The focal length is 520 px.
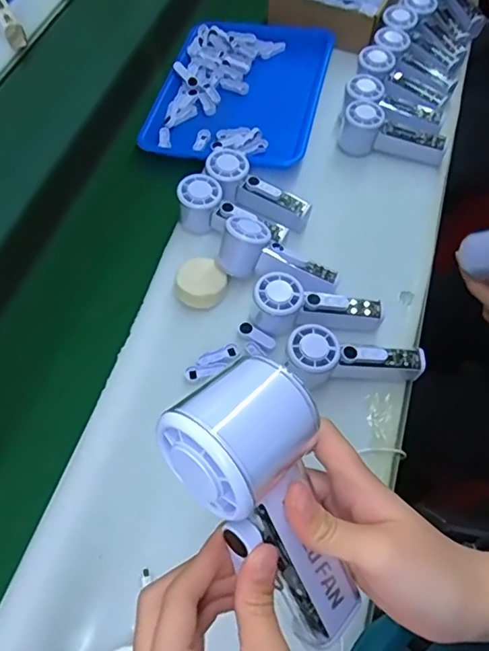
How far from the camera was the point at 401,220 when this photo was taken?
2.426ft

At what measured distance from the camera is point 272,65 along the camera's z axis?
2.891ft

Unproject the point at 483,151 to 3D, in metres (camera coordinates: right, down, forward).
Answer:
(0.470, -0.342, 1.018)

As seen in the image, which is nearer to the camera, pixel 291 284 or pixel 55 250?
pixel 291 284

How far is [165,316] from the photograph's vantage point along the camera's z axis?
0.643m

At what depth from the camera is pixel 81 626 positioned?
47.4 cm

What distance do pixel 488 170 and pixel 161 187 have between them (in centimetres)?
68.6

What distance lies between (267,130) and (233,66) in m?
0.174

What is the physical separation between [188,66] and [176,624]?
2.817 ft

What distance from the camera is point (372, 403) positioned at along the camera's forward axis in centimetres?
58.5

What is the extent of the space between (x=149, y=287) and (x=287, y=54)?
50.7 cm

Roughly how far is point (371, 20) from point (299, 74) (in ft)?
0.490

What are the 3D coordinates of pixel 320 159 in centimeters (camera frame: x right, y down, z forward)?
(11.4, -24.7, 77.0)

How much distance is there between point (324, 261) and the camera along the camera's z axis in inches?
29.66

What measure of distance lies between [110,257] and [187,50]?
43.6cm

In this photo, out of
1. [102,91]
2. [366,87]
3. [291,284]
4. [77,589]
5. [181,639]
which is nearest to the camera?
[181,639]

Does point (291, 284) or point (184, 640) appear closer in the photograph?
point (184, 640)

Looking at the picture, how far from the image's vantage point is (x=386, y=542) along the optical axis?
0.232m

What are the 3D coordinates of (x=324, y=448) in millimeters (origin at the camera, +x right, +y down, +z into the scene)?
(42, 63, 267)

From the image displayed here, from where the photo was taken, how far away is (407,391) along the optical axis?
597 millimetres

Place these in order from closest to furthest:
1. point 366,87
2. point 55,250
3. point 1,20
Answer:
point 55,250, point 366,87, point 1,20

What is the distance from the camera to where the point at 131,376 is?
1.975 ft

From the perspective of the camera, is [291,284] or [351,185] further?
[351,185]
